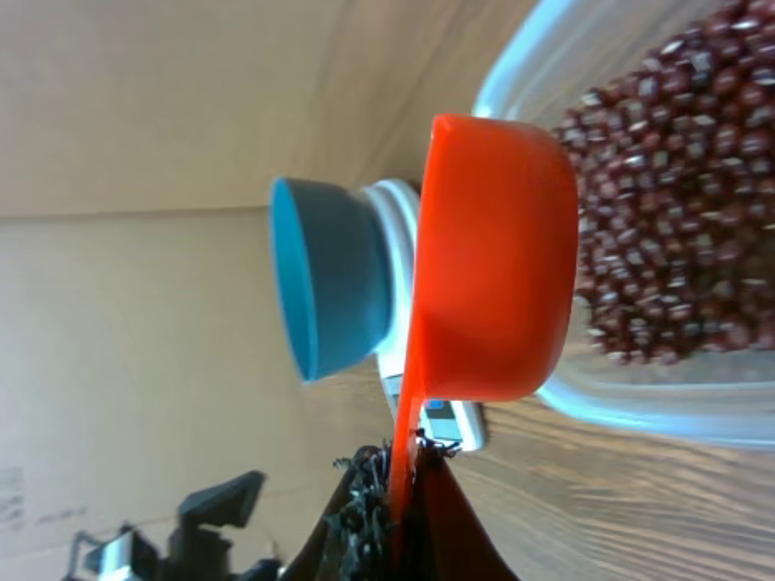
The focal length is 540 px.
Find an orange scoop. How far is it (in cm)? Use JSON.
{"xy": [496, 222], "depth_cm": 9.5}
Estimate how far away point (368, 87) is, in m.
0.52
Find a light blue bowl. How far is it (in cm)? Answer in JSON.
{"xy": [329, 256], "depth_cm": 36.7}
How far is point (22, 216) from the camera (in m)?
0.99
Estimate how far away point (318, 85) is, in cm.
70.0
